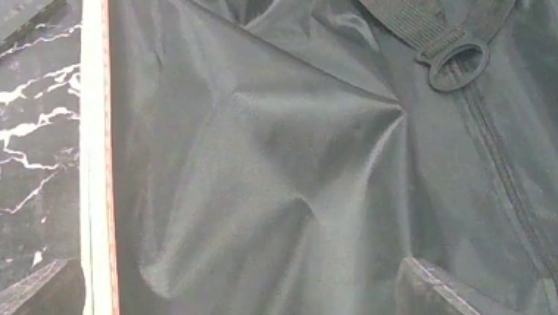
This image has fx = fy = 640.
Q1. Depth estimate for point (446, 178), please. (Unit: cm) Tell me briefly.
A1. Roughly 35.9 centimeters from the viewpoint.

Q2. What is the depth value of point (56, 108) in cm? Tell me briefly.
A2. 42.4 centimeters, roughly.

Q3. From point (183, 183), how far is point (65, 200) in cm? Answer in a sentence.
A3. My estimate is 12.7 centimeters.

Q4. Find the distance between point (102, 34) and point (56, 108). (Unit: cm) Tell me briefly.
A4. Around 13.9 centimeters, point to point.

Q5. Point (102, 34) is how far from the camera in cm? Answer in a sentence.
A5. I'd estimate 30.4 centimeters.

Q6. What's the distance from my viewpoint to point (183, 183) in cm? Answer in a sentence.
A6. It's about 29.2 centimeters away.

